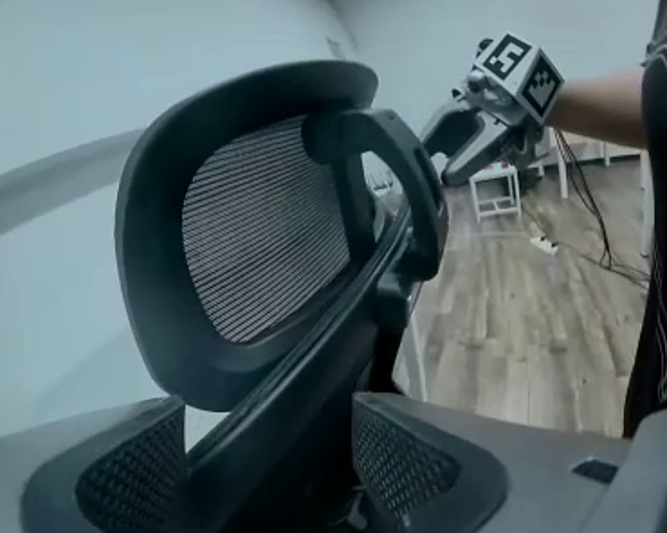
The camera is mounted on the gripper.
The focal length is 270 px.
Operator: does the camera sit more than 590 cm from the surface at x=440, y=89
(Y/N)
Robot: N
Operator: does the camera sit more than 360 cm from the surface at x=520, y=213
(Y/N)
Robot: N
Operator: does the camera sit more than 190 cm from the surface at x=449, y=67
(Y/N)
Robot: Y
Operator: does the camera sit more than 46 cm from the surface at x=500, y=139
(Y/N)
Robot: N
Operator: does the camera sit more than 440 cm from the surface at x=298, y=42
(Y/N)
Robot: N
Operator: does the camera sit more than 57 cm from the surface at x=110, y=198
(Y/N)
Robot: Y
